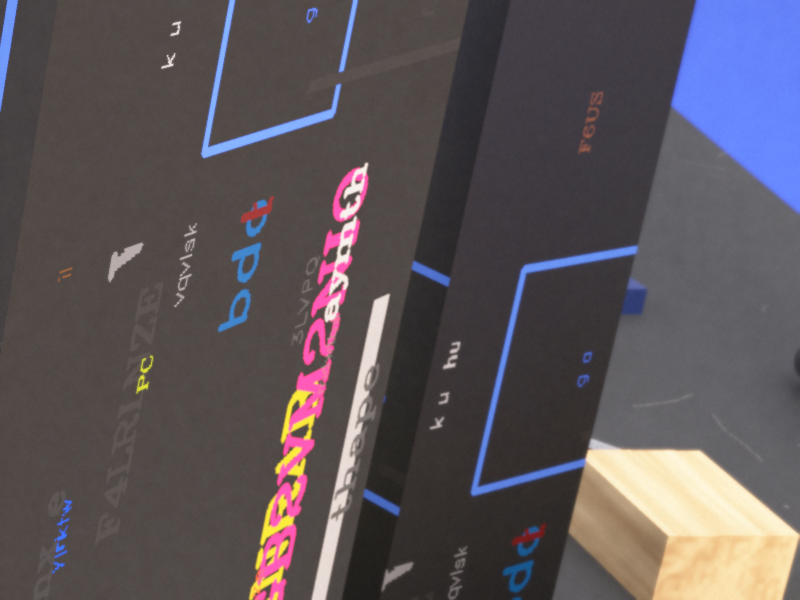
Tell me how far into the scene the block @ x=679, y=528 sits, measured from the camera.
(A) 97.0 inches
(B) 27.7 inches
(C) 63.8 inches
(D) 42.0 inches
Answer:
(B)
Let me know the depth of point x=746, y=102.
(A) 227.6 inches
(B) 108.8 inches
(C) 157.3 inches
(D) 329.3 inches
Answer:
(C)
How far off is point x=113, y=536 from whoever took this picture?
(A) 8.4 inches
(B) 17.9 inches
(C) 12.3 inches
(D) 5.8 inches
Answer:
(B)
